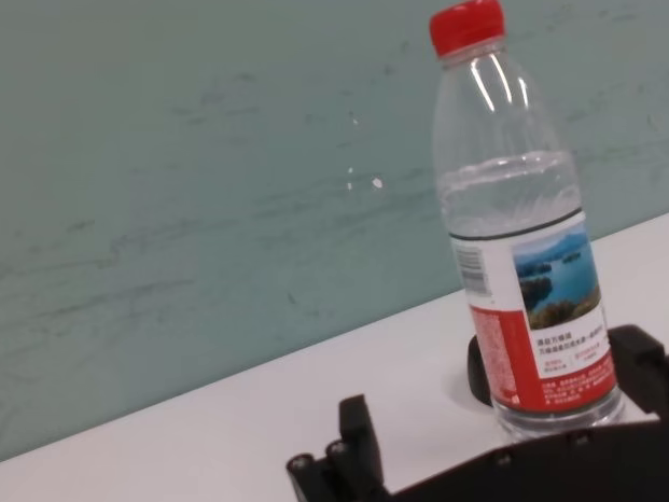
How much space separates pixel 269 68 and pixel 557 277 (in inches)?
13.41

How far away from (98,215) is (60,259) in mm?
45

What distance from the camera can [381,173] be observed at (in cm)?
58.5

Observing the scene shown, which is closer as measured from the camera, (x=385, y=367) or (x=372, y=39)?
(x=385, y=367)

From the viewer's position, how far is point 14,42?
1.600ft

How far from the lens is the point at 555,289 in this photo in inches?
11.30

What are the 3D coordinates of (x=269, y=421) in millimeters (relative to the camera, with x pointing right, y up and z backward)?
(-46, -122, -461)

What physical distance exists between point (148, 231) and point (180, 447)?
0.18 metres

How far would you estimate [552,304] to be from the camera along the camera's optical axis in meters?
0.29

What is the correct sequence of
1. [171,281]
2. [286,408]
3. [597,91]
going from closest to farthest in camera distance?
[286,408], [171,281], [597,91]

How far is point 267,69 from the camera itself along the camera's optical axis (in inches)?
21.40

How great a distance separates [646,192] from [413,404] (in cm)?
39.6

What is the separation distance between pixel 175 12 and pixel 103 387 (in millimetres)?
308

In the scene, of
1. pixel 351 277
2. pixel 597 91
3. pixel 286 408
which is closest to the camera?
pixel 286 408

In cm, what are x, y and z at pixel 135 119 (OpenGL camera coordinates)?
(-15.7, 10.4, -52.0)

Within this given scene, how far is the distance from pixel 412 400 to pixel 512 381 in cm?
13.5

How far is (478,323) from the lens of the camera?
317mm

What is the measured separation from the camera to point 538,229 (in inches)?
11.08

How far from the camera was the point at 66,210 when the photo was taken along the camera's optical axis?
515mm

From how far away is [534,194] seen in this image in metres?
0.28

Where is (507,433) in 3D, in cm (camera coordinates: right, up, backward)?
(8.7, -9.2, -32.5)

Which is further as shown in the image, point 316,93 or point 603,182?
point 603,182

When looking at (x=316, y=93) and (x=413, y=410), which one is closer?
(x=413, y=410)
